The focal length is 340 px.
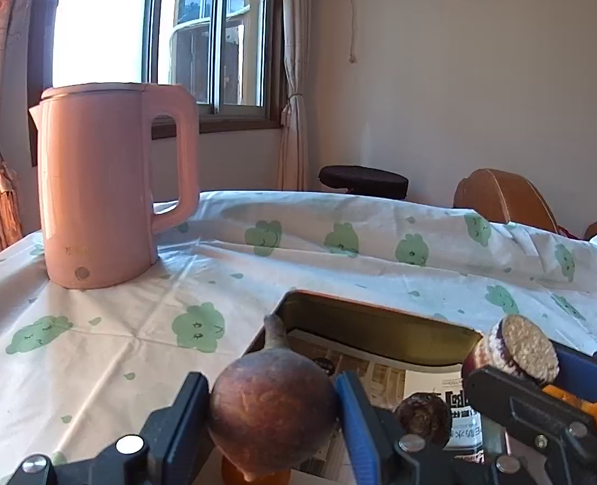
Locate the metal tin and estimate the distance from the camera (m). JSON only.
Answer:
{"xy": [369, 325], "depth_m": 0.234}

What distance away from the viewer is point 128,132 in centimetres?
29.3

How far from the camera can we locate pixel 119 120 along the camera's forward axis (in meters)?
0.280

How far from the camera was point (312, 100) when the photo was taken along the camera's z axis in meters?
2.456

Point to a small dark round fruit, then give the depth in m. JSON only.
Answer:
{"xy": [424, 413], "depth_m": 0.153}

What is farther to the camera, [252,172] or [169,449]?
[252,172]

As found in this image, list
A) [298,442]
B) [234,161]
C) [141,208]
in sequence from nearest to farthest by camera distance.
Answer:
[298,442] → [141,208] → [234,161]

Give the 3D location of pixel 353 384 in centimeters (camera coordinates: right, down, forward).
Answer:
(1.9, 4.6, 10.2)

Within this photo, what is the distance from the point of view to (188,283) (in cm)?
32.4

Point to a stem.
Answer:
(275, 336)

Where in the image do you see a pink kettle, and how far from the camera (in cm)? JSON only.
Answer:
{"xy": [106, 188], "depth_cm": 29.2}

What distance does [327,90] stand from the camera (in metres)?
2.450

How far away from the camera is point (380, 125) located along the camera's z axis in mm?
2412

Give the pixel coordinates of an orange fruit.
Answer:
(254, 484)

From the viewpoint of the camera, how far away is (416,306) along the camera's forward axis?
31.5cm

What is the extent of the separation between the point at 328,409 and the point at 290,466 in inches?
0.91

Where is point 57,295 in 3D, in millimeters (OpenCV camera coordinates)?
(-251, 46, 281)

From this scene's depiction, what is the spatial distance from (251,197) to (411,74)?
2324 mm

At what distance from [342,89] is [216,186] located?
1.362 meters

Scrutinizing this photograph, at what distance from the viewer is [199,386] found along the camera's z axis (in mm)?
98

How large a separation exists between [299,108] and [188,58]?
3.149 feet

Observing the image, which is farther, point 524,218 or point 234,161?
point 234,161
